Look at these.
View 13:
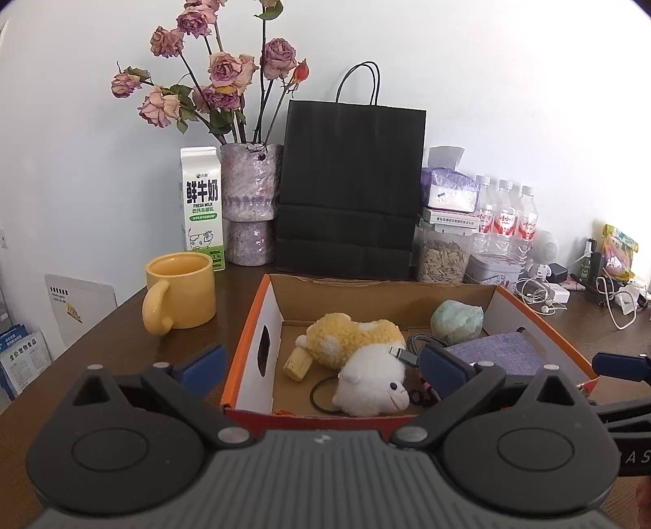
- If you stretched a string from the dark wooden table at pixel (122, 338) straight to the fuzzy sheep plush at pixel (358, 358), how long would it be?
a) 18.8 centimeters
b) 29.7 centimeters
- b
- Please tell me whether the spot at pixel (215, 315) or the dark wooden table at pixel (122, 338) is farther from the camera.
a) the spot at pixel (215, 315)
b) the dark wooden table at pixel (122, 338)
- a
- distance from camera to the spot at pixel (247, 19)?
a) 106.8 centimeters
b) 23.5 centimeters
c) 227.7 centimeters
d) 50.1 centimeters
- d
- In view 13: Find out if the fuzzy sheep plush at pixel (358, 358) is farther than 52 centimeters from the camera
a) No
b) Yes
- a
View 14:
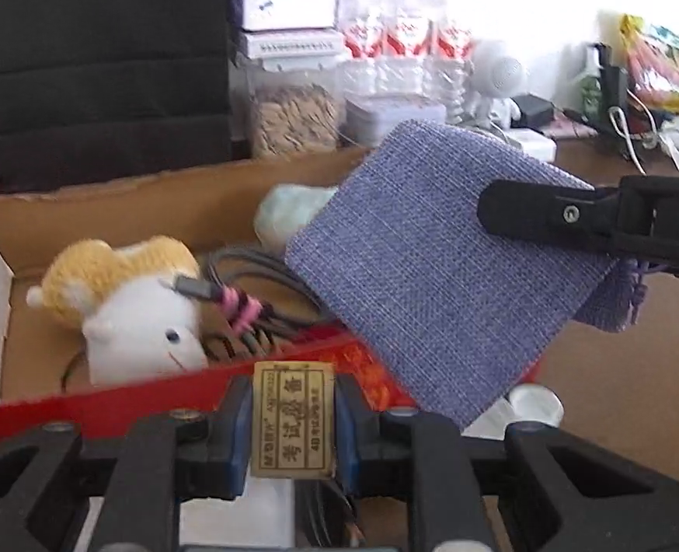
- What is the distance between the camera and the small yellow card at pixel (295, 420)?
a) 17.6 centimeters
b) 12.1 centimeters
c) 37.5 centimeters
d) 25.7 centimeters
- b
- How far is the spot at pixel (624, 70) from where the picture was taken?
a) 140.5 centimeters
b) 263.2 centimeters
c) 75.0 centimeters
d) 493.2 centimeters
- c
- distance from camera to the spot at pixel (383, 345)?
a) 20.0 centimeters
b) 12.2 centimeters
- a
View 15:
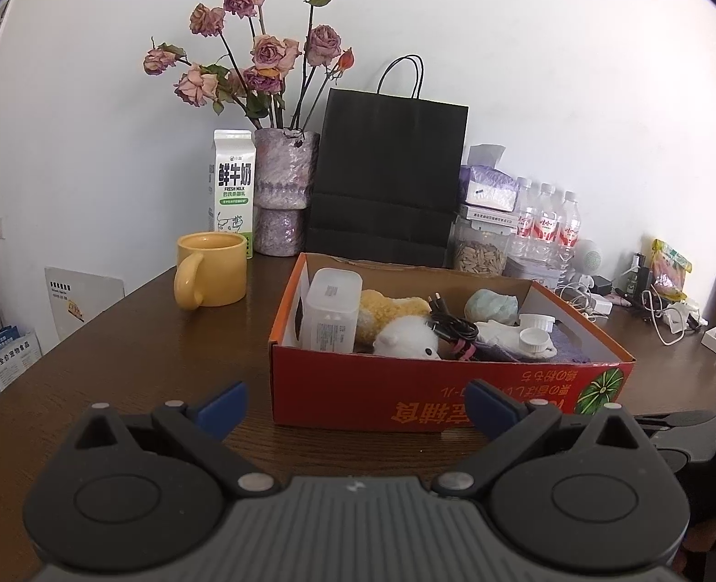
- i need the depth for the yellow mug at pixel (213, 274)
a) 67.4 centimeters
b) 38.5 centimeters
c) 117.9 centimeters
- b
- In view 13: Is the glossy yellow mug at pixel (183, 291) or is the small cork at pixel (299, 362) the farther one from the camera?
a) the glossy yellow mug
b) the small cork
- a
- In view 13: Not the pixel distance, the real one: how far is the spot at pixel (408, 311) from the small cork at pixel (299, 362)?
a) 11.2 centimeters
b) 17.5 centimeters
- b
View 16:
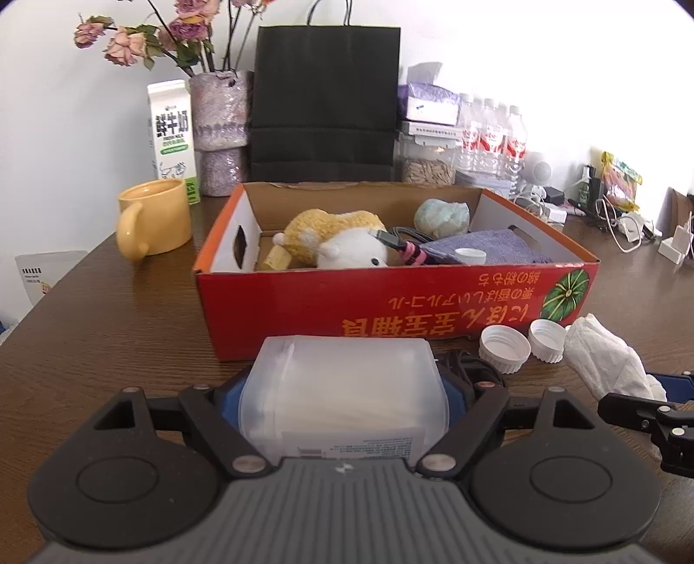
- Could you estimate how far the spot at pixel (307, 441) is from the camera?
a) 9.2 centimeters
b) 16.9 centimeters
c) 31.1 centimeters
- a
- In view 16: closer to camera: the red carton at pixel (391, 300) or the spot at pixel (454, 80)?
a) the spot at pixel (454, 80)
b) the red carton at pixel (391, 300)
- b
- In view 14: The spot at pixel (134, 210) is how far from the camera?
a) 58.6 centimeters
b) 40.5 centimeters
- b
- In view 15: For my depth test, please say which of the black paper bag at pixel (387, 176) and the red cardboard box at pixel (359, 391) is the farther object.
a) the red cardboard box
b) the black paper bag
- b
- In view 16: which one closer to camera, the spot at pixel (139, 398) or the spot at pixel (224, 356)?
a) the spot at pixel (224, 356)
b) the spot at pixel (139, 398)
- b
